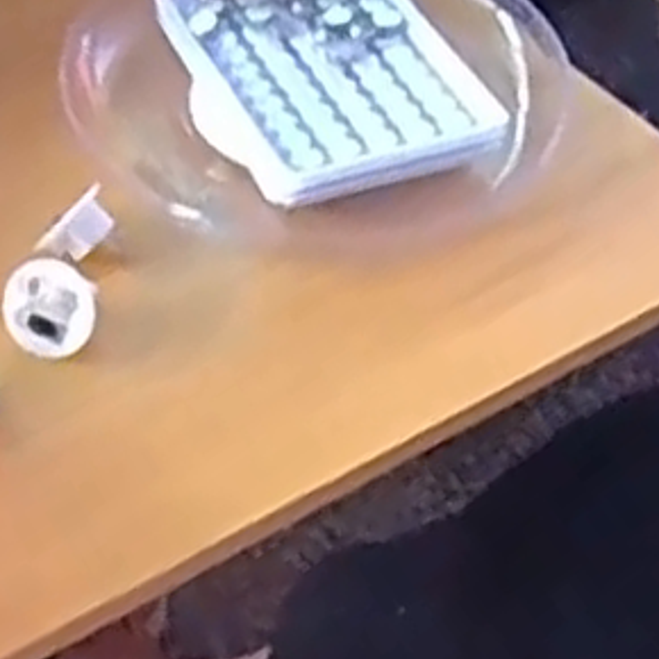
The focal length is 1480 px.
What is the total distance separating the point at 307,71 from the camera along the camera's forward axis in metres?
0.58

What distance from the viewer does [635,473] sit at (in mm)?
564

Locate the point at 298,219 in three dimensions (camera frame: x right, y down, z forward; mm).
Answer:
(-12, -42, 558)

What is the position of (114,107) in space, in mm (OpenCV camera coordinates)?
(-83, -86, 568)

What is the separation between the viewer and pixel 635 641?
1.859 ft

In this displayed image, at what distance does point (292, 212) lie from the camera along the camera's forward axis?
559 millimetres

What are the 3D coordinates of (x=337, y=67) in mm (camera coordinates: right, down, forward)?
(3, -103, 584)

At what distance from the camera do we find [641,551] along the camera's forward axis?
0.56 meters

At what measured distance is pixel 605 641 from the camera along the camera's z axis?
58.0 cm

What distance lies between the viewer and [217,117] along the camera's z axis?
1.879 ft

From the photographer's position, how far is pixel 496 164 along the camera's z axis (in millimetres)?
577

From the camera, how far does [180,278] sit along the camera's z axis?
1.747 ft

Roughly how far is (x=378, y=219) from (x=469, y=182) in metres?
0.04
